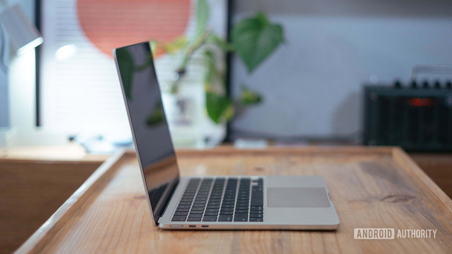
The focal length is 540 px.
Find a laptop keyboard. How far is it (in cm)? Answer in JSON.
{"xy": [222, 200], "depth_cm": 68.0}
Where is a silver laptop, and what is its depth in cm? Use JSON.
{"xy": [209, 190], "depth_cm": 72.1}
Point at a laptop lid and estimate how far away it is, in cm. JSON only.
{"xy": [148, 125], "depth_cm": 70.5}
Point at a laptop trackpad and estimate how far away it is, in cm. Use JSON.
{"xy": [297, 197], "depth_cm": 69.4}
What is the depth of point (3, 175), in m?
0.96
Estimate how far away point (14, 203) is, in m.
0.97
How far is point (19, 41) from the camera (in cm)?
101.7
